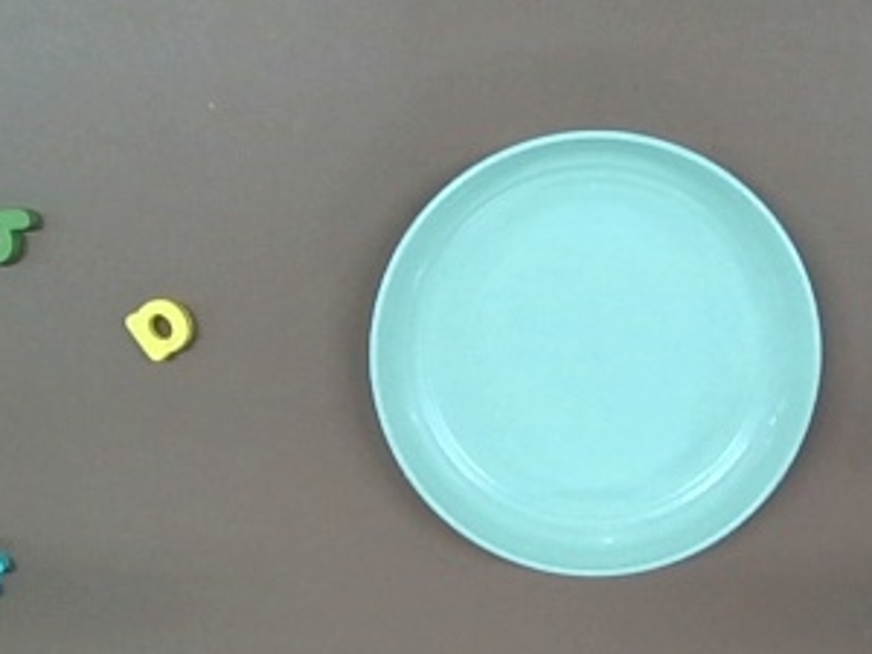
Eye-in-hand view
(1) Width across the pale green plate at <597, 353>, please.
Solution: Measured across, the pale green plate at <597, 353> comes to 200 mm.
